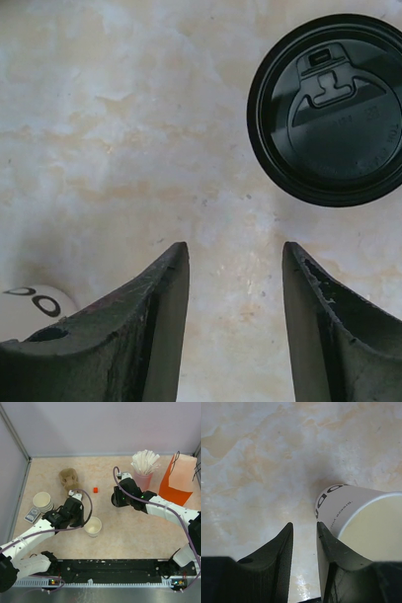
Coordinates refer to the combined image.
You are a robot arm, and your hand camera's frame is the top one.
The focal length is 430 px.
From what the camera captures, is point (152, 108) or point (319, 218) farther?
point (152, 108)

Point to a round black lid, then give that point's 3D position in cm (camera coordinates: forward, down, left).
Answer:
(342, 108), at (21.5, -4.8, -7.4)

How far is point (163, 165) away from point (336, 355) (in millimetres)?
219

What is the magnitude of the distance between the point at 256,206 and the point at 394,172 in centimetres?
8.4

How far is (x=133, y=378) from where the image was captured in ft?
0.239

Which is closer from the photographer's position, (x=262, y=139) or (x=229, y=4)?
(x=262, y=139)

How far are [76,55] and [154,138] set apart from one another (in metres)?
0.077

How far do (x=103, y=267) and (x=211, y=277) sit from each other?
2.92 inches

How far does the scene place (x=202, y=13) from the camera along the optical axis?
258 mm

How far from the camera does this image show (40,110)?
0.979 ft

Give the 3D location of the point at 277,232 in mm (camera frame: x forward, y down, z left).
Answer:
(257, 19, -47)

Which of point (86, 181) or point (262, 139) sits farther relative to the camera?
point (86, 181)

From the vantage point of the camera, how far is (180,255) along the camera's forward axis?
136 millimetres

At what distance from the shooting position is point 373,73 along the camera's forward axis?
20.5cm

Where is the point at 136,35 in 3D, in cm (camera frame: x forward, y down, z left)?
(27.2, -10.4, 4.0)

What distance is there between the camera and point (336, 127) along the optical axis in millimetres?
218

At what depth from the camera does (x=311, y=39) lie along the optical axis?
0.207 m

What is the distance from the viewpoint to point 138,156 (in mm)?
280
